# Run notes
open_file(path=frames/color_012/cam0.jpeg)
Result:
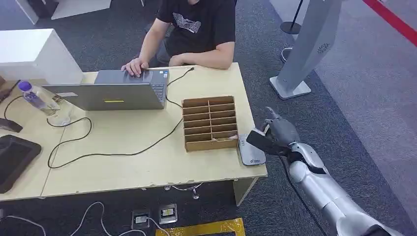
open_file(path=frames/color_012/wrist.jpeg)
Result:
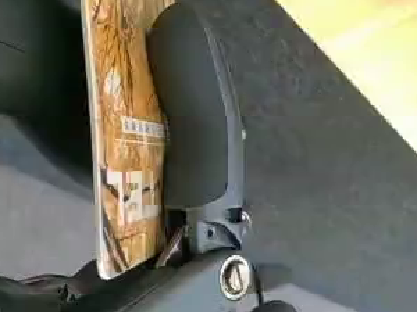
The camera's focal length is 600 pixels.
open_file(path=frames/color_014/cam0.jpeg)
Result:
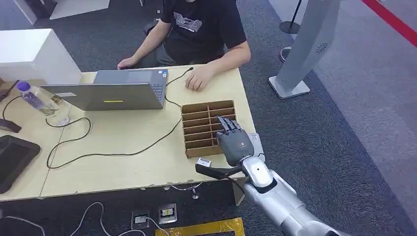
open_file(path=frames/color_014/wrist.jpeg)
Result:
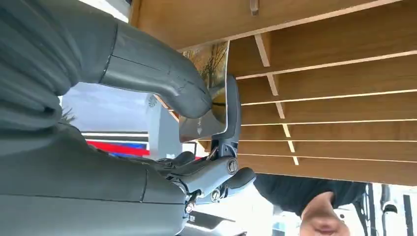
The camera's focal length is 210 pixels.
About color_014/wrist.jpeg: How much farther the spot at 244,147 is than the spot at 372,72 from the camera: 0.12 m.
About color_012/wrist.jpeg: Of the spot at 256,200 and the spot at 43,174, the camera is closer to the spot at 43,174.
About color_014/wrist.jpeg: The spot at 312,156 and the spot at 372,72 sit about 0.11 m from each other.
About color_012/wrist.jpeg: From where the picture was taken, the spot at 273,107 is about 1.52 m away.
